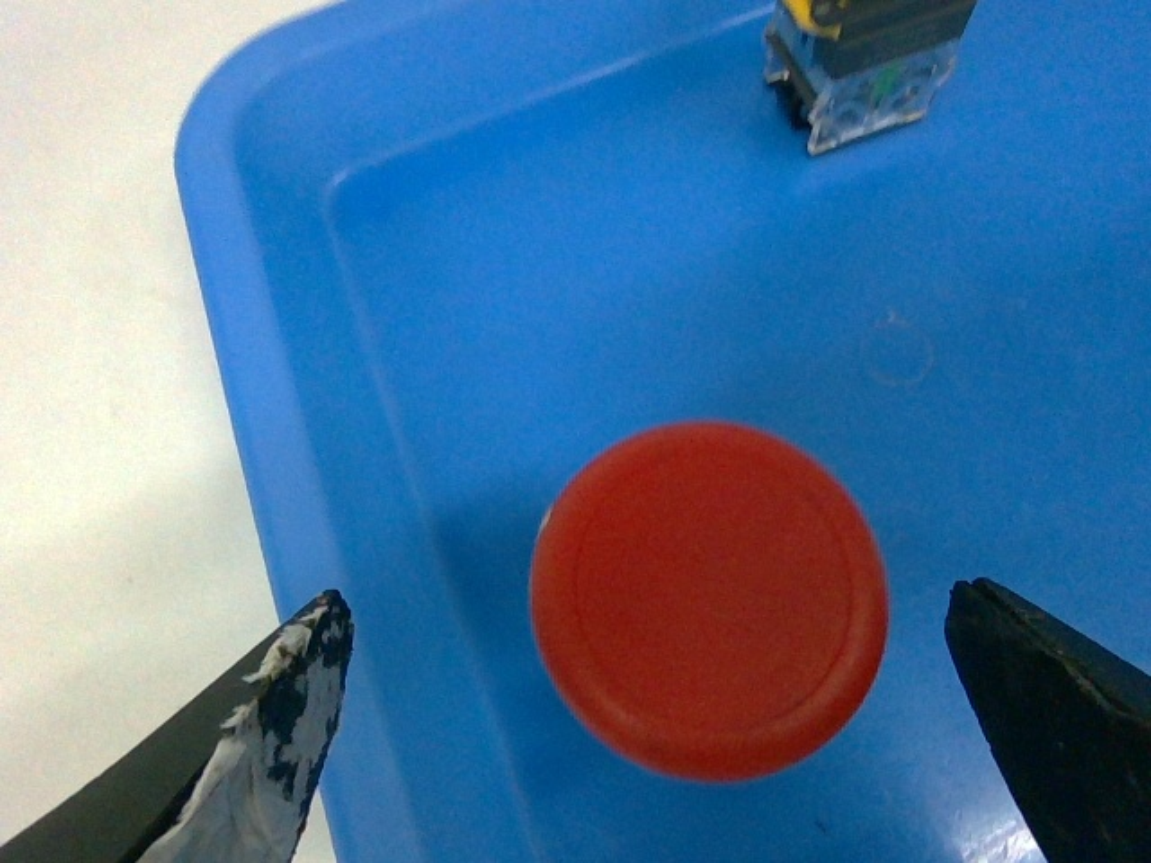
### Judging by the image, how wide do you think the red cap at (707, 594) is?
about 3.9 centimetres

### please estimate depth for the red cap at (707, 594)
about 7.8 centimetres

